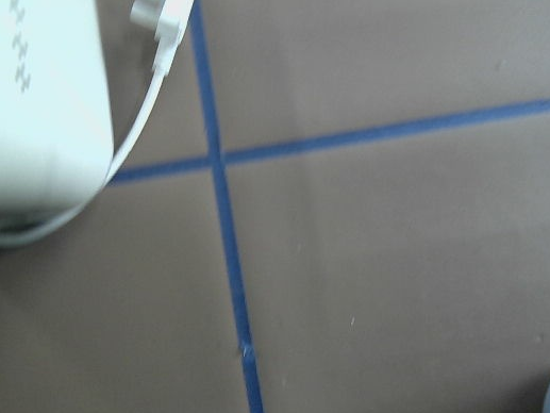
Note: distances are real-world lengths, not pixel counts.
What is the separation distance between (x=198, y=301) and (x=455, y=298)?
0.596 ft

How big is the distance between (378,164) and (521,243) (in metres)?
0.116

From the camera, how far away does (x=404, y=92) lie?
35.6 cm

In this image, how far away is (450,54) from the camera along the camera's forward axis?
1.174ft

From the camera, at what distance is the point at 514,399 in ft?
1.155

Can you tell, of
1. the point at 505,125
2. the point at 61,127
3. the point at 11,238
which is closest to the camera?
the point at 61,127

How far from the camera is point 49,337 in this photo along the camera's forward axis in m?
0.341

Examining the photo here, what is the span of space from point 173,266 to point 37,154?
0.147m

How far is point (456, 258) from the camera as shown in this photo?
1.161ft

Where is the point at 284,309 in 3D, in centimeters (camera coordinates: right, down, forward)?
(0.7, 7.3, 34.8)

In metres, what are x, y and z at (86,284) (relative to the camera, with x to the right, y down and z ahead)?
(-0.133, 0.055, 0.344)

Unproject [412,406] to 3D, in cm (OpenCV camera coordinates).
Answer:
(9.7, 14.1, 34.9)

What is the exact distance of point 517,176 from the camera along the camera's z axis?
35.7 cm

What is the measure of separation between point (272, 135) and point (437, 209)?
0.127 m

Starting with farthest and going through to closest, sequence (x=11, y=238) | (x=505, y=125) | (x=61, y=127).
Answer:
(x=505, y=125), (x=11, y=238), (x=61, y=127)

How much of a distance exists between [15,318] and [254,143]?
0.210 meters

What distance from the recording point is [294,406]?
346mm

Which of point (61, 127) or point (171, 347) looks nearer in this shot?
point (61, 127)

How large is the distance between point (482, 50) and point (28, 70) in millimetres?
297

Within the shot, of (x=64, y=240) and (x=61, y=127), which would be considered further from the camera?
(x=64, y=240)

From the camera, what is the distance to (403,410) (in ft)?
1.144

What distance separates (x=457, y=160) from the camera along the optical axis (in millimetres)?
356
